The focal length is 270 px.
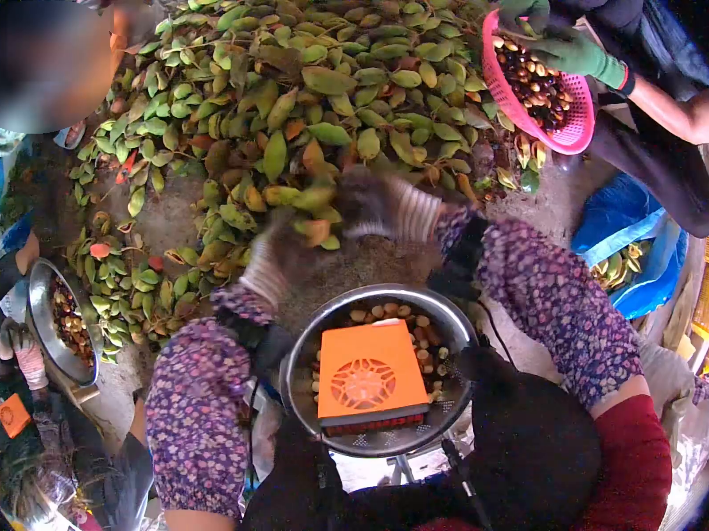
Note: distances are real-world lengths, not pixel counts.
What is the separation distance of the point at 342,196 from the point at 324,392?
276mm

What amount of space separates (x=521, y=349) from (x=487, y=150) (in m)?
0.496

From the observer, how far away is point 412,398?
0.185 meters

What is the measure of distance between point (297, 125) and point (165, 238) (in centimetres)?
33.9

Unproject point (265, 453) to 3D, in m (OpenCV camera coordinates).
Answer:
(-0.162, 0.343, 0.392)

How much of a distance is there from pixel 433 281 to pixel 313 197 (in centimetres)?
28.4

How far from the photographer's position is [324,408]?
0.624 feet

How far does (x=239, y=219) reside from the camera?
1.293 ft

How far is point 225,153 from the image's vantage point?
0.393 meters

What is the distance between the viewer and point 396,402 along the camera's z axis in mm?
185

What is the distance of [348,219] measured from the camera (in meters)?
0.387

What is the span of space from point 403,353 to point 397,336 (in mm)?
21

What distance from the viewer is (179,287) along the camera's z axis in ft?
1.478

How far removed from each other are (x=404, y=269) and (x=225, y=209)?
1.072ft

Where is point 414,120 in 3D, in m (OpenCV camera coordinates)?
(0.103, -0.248, 0.410)

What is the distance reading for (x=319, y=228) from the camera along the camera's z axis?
0.361 meters

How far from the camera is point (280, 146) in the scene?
358 millimetres

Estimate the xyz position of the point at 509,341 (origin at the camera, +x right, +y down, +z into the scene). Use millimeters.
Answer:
(389, 185, 581)
